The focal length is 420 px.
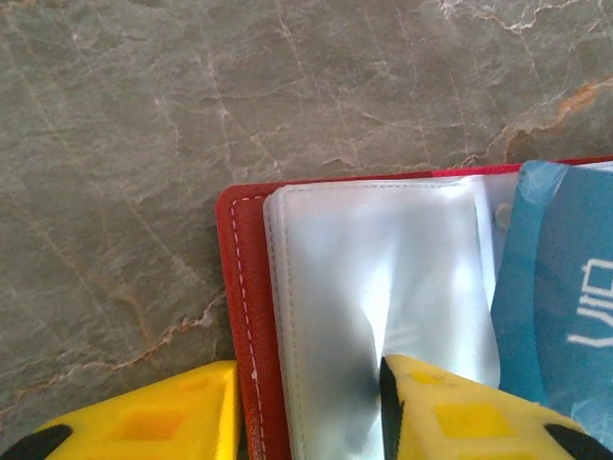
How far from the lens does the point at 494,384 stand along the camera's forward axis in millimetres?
103

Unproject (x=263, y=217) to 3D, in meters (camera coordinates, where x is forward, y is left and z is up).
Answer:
(0.090, 0.009, 0.003)

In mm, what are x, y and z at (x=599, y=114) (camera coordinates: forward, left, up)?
(136, -98, 39)

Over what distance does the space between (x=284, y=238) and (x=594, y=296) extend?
7.3 cm

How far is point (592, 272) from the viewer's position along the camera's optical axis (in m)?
0.095

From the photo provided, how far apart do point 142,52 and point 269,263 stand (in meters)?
0.055

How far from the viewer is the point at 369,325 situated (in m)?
0.093

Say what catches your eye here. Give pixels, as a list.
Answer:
- clear sleeve (377,279)

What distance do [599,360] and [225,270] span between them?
8.7 cm

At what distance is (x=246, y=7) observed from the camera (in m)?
0.099

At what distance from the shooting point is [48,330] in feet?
0.274

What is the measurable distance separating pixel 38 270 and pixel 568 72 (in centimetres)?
15.9

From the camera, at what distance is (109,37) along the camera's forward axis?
0.089 meters

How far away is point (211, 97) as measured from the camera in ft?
0.314

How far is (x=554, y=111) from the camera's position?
130mm

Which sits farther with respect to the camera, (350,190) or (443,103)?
(443,103)

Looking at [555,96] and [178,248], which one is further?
[555,96]

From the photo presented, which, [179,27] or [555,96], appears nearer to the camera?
[179,27]
